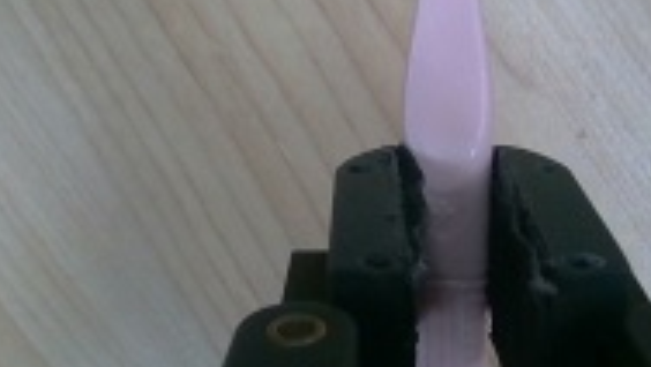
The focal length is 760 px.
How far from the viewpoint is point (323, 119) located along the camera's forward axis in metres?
0.152

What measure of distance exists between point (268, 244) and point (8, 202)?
0.056 m

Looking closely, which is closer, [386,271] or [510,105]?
[386,271]

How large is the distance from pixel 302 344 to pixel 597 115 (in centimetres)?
9.7

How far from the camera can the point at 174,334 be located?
15.9 cm

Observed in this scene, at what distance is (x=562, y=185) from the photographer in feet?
0.281

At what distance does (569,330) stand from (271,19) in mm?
100

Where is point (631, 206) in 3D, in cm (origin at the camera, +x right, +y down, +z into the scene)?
(6.0, 0.4, 14.3)

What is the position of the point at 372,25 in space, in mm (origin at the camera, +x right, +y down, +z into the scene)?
(10, -31, 150)

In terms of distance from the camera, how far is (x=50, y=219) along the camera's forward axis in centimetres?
16.2

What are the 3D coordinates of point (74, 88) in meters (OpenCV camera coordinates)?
(-0.051, -0.020, 0.160)

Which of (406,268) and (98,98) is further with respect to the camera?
(98,98)

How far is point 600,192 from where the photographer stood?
0.473 feet

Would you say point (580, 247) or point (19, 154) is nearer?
point (580, 247)

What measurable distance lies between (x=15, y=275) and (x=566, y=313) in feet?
0.421

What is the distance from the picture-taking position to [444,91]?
8.7 centimetres

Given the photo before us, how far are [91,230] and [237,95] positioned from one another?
0.137ft

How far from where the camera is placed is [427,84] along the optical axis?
0.288 ft

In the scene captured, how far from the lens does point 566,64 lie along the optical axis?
0.144 meters

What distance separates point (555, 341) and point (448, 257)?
0.068 ft

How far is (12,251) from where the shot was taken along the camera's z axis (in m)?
0.164
